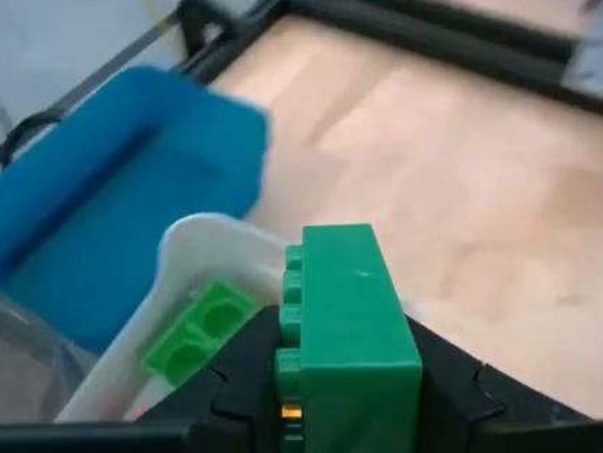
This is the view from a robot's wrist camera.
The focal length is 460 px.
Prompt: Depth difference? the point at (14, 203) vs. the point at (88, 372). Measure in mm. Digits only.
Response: 66

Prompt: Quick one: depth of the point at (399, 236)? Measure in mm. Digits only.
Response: 332

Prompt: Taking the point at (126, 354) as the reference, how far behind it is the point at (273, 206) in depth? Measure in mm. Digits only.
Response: 116

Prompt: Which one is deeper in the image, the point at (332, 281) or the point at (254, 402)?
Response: point at (332, 281)

